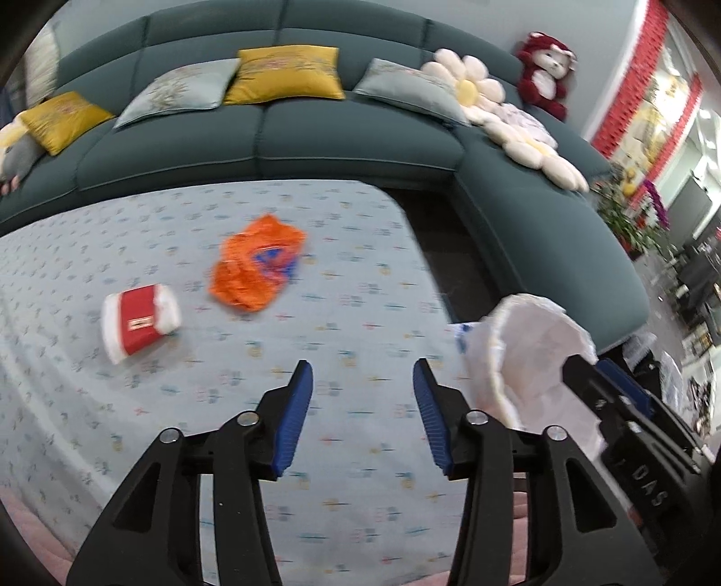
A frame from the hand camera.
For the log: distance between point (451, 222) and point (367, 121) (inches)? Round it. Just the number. 25
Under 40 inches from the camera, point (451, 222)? Nope.
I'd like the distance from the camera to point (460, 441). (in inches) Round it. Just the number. 3
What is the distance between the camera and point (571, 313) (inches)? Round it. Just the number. 20
